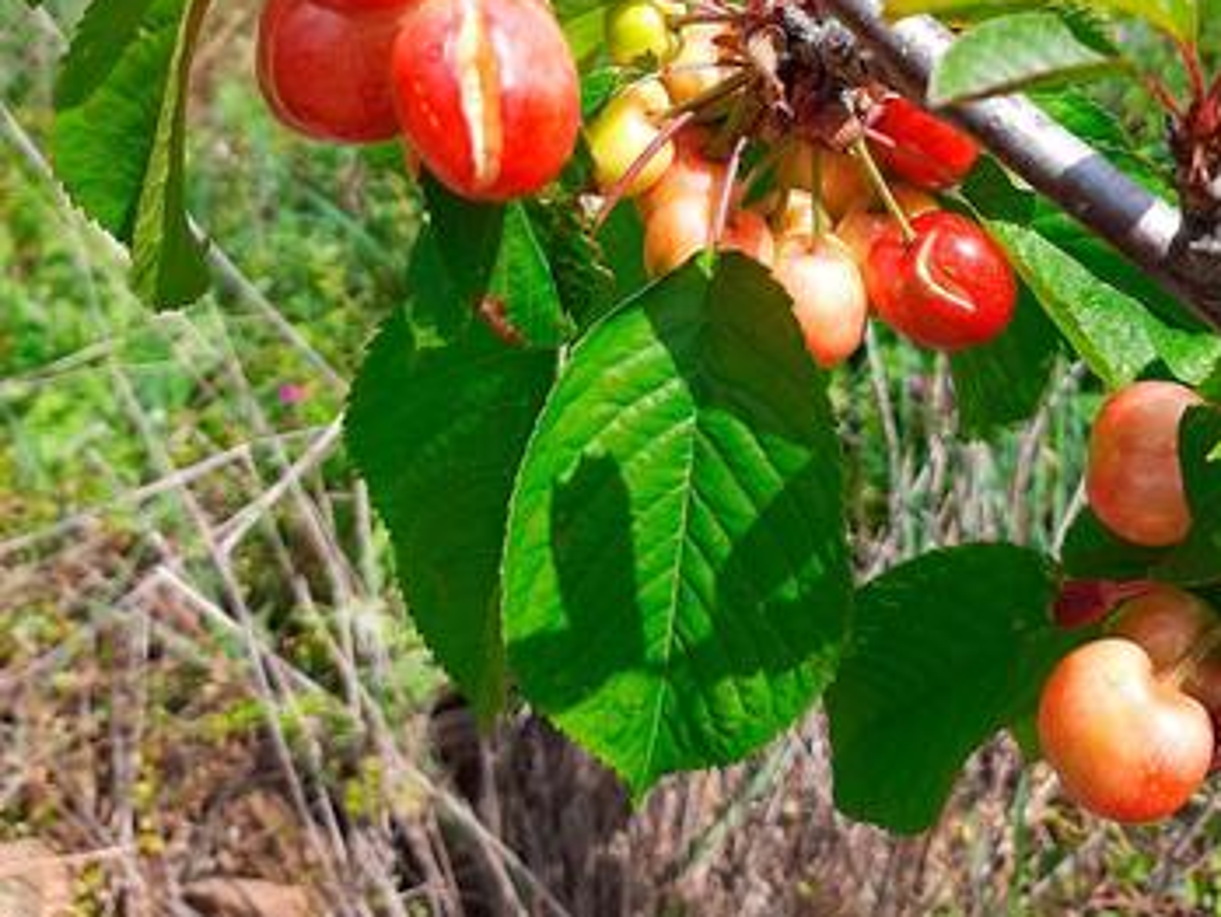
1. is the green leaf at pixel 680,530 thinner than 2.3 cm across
no
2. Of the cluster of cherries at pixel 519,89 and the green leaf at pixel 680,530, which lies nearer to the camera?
cluster of cherries
